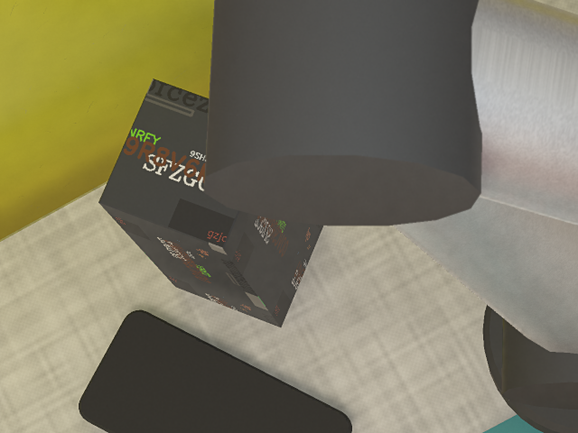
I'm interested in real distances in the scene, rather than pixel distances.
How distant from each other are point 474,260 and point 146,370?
0.419m

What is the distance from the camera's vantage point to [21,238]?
4.040 ft

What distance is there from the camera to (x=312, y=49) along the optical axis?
62.4cm

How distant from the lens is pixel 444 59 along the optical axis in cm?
63.5

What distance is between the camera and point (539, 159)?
667 mm

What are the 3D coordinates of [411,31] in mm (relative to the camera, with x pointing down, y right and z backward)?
(-59, 39, -629)

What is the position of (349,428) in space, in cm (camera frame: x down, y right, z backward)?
(12.6, 3.6, -116.6)

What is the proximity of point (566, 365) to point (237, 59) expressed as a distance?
1.380ft

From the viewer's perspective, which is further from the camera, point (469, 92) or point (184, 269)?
point (184, 269)

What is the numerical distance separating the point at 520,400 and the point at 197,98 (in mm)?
241

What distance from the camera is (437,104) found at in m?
0.629

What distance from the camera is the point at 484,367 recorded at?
1.171 meters

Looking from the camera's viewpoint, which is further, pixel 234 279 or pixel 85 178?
pixel 85 178

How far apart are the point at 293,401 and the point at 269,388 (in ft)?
0.054

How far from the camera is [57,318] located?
3.987 feet

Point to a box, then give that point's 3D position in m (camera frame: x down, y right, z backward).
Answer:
(196, 224), at (0.004, -0.047, -1.001)

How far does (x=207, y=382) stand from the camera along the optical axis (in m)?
1.183

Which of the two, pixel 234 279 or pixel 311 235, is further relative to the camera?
pixel 311 235
